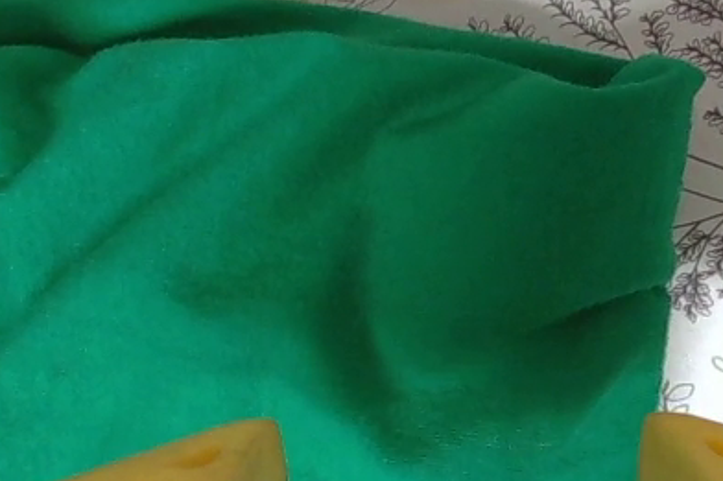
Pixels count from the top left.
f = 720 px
How far should I advance the hand so its fingertips are level with the green cloth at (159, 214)? I need it in centimetres. Just the number. 6.9
Does the end effector need a leftward or rightward shift to align with the green cloth? left
